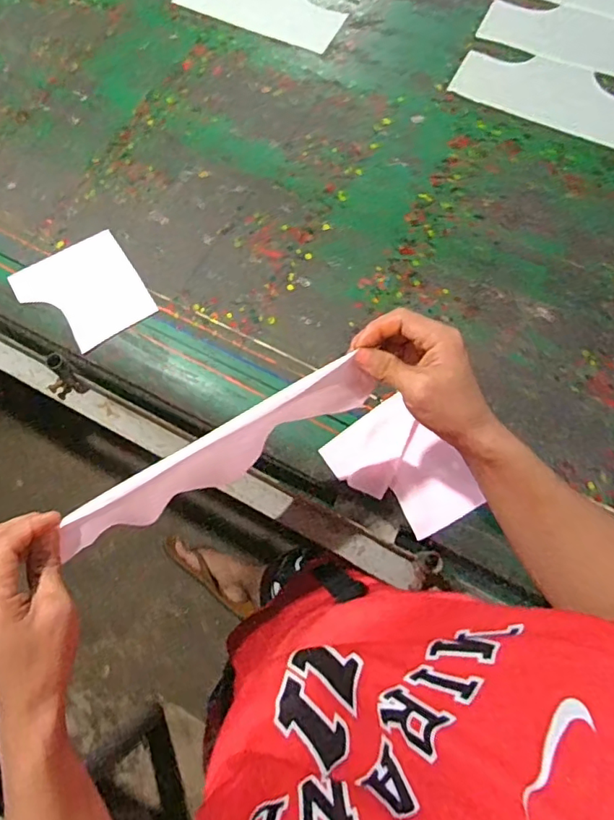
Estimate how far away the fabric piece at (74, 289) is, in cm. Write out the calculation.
Edge pixels: (18, 302), (119, 244)
Actual size ≈ 15.3 cm
Size in the image = √((119 - 18)² + (302 - 244)²) = 116 px
Focal length ≈ 520 px
Depth = focal length · actual size / size in the image = 520 · 15.3 / 116 = 68.6 cm
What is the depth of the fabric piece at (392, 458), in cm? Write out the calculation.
Edge pixels: (353, 423), (453, 523)
Actual size ≈ 16.1 cm
Size in the image = √((453 - 353)² + (523 - 423)²) = 141 px
Depth = focal length · actual size / size in the image = 520 · 16.1 / 141 = 59.4 cm
